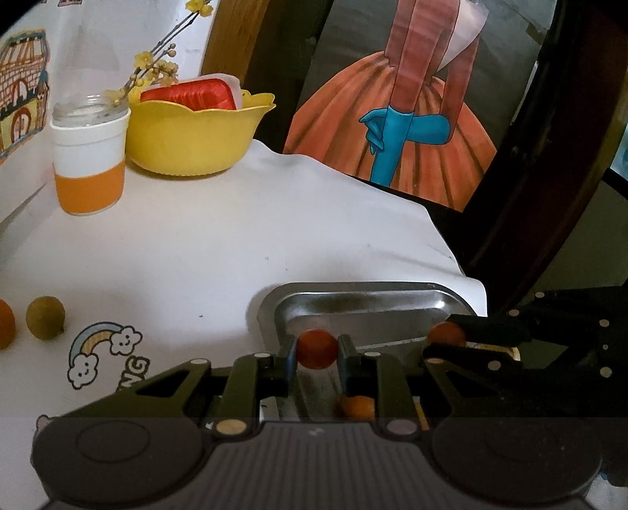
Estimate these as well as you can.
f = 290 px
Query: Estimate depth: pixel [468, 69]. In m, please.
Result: 0.542 meters
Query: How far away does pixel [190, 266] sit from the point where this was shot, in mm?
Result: 213 millimeters
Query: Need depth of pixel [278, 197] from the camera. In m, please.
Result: 0.342 meters
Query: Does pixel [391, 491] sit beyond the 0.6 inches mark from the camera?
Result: yes
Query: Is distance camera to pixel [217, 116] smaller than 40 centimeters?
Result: yes
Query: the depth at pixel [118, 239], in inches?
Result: 8.1 inches
